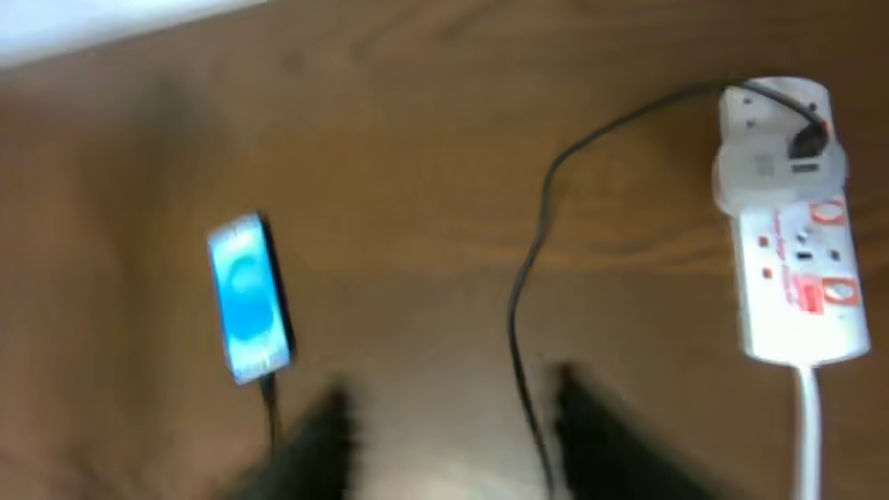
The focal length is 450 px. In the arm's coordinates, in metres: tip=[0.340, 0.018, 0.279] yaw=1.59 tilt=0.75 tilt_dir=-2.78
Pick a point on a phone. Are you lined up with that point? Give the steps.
Phone: pixel (257, 331)
Spot straight below the gripper: (550, 383)
Offset right in the image ~ -0.283 m
Offset up in the image ~ 0.046 m
Image right, in the arm's axes = (cos(yaw), sin(yaw)) = (cos(1.59), sin(1.59)) = (-0.019, 1.000)
Image up, in the arm's axes = (-sin(yaw), cos(yaw)) = (-1.000, -0.019)
Move = offset right * image right + offset up * image up = -0.283 * (-0.019, 1.000) + 0.046 * (-1.000, -0.019) = (-0.041, -0.284) m
Target = tip + move = (0.340, 0.018) + (-0.041, -0.284) = (0.299, -0.266) m
Distance to move = sqrt((-0.041)**2 + (-0.284)**2) = 0.287 m
Lined up (within 0.02 m)? 0.287 >= 0.02, so no
